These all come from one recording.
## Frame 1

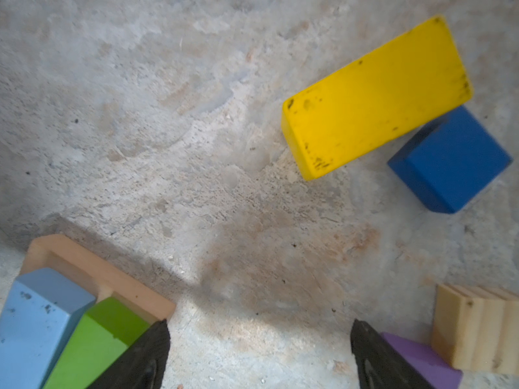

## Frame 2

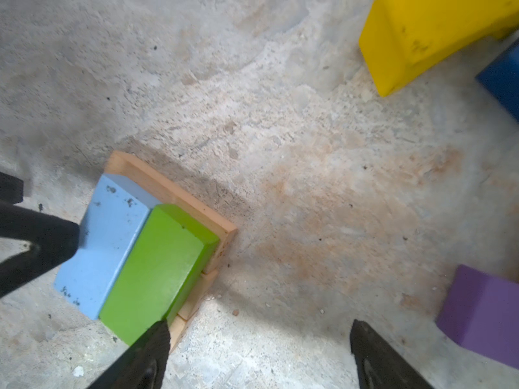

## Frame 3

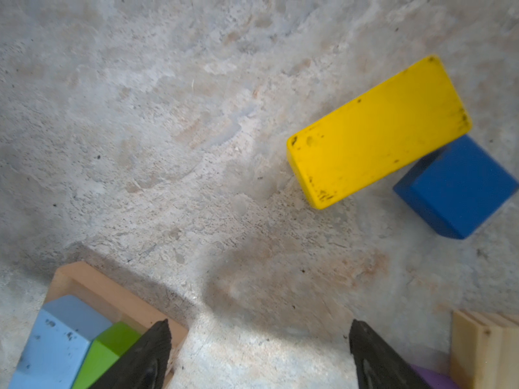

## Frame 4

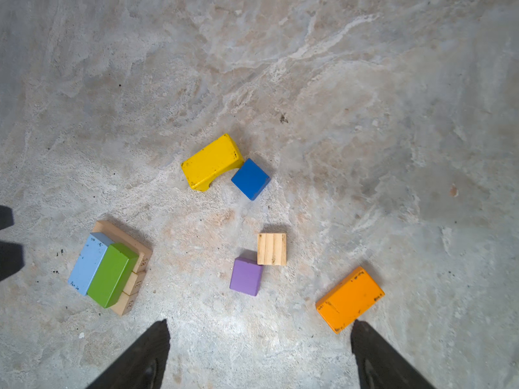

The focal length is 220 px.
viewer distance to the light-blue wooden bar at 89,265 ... 23.8 cm
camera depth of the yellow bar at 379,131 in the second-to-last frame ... 8.2 cm
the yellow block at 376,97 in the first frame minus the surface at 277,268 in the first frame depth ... -3.2 cm
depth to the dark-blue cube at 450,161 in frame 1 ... 8.7 cm
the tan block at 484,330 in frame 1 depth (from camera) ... 8.8 cm
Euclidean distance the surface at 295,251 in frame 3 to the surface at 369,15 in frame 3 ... 11.3 cm
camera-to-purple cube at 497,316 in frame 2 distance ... 8.3 cm
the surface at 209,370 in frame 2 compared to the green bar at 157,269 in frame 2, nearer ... The green bar at 157,269 in frame 2
